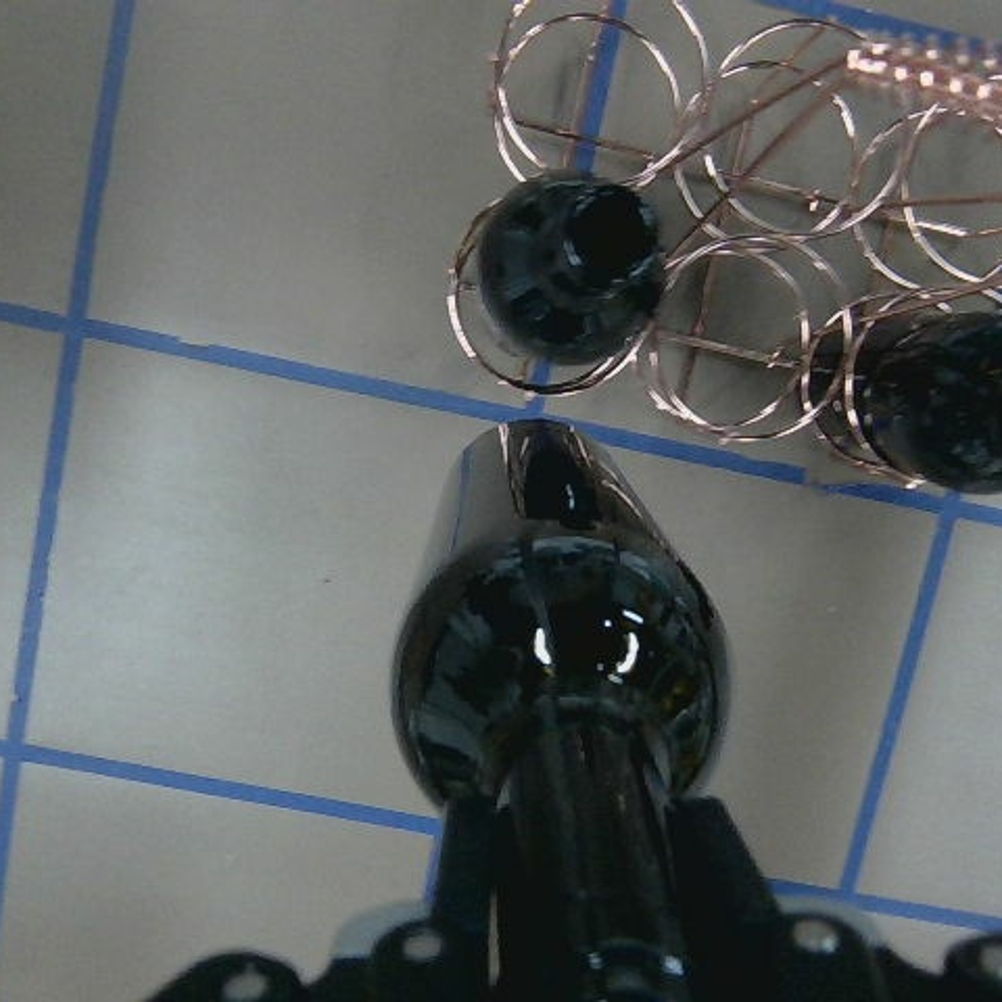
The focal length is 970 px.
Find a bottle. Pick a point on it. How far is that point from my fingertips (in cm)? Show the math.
Where the fingertips would meet: at (585, 850), depth ≈ 16.0 cm
Bottle: at (566, 249), depth ≈ 26.7 cm
Forward = object depth - fingertip depth = 26.7 - 16.0 = 10.7 cm
Right of the fingertips ≈ 0.3 cm
Down from the fingertips ≈ -12.7 cm
Total distance = sqrt(forward^2 + right^2 + down^2) = sqrt(10.7^2 + 0.3^2 + (-12.7)^2) = 16.6 cm
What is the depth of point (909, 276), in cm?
51.8
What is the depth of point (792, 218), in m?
0.514
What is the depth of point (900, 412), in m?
0.386
